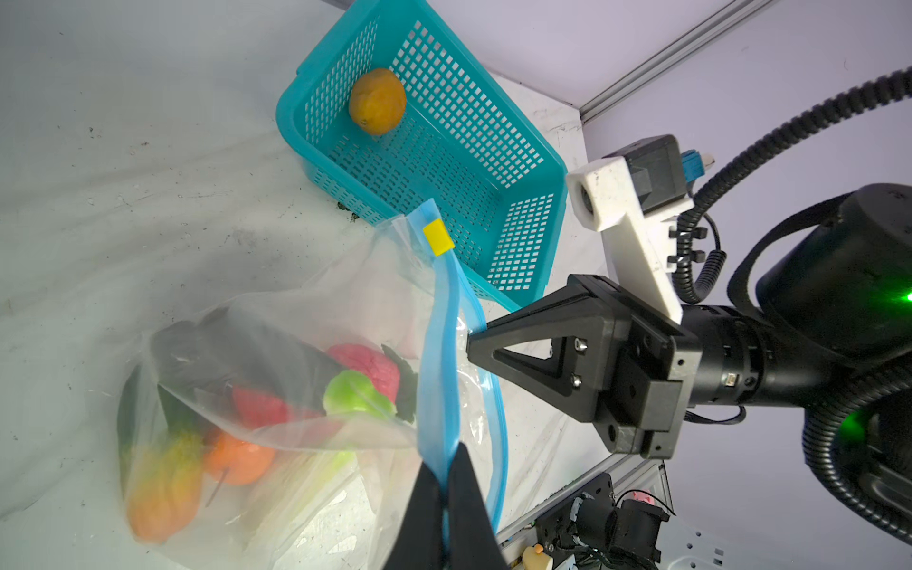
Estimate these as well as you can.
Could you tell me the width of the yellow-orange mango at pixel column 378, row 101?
7.6 centimetres
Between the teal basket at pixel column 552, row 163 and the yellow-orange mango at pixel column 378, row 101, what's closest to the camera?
the yellow-orange mango
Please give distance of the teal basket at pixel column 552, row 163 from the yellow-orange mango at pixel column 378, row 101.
26.9 centimetres
